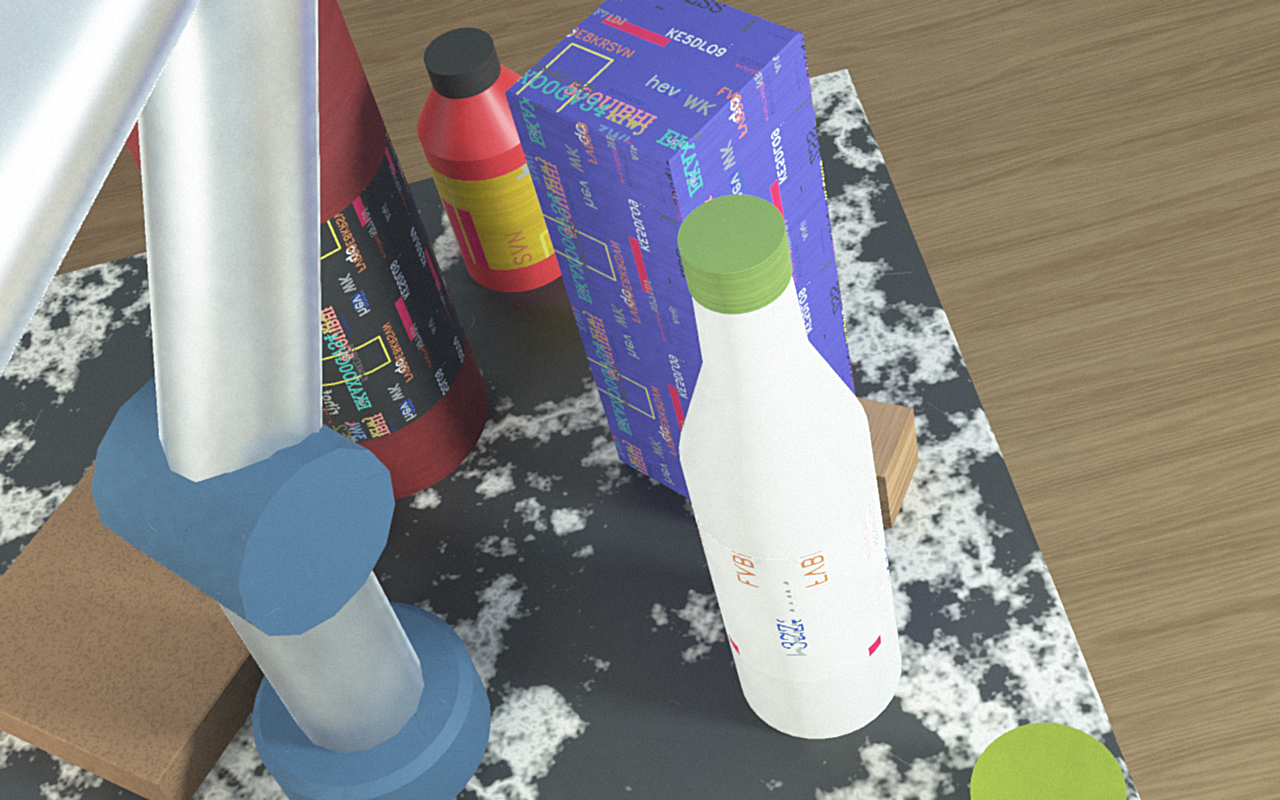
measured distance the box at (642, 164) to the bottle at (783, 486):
113 mm.
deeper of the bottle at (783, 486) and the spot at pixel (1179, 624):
The spot at pixel (1179, 624).
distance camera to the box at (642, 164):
579 mm.
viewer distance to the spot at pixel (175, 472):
549 mm.
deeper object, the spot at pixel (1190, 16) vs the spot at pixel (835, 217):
The spot at pixel (1190, 16).
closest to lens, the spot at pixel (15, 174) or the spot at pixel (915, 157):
The spot at pixel (15, 174).
